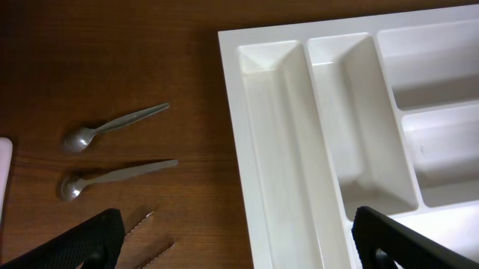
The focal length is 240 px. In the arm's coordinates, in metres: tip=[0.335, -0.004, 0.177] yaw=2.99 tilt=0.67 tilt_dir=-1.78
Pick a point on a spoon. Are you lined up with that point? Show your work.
Spoon: at (77, 141)
Where the gripper would land, going straight down: (232, 199)
Error right in the picture ≈ -0.176 m
Error up in the picture ≈ 0.062 m
Picture right, in the arm's axes = (cos(yaw), sin(yaw)) = (cos(2.99), sin(2.99)) = (-0.989, 0.151)
Picture up, in the arm's axes = (-sin(yaw), cos(yaw)) = (-0.151, -0.989)
Move = error right × picture right + error up × picture up = -0.176 × (-0.989, 0.151) + 0.062 × (-0.151, -0.989) = (0.165, -0.088) m
Target = tip + move = (0.335, -0.004) + (0.165, -0.088) = (0.500, -0.092) m
Length of the move = √(0.165² + (-0.088)²) = 0.187 m
Lined up (within 0.02 m)? 0.187 ≥ 0.02, so no
